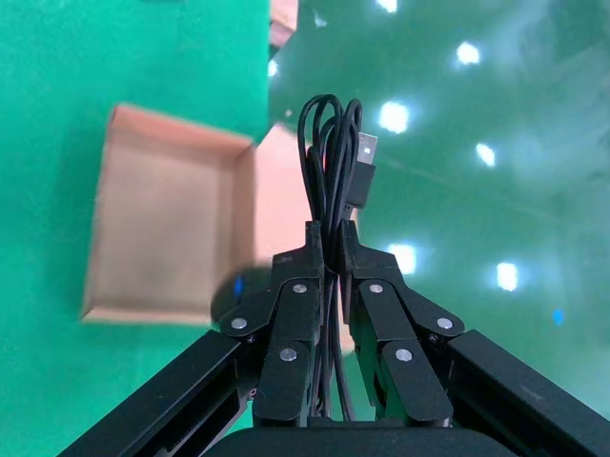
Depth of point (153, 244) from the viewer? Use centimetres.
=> Approximately 48.9 cm.
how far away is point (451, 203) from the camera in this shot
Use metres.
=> Approximately 1.699 m.
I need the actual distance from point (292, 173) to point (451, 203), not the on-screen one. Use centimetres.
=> Approximately 131.3 cm.
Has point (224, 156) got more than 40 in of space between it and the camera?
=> Nope.
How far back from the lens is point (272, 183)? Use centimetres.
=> Approximately 51.9 cm.
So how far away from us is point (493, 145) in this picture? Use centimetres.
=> Approximately 197.0 cm.
